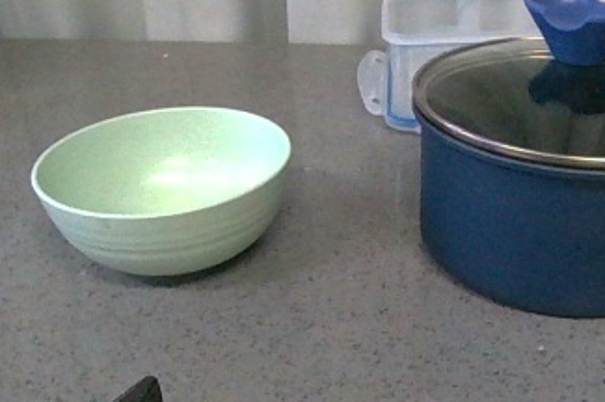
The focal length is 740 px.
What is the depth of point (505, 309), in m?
0.37
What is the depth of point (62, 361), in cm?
33.7
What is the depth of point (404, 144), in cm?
53.9
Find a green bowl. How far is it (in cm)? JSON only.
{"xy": [162, 190], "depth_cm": 44.5}
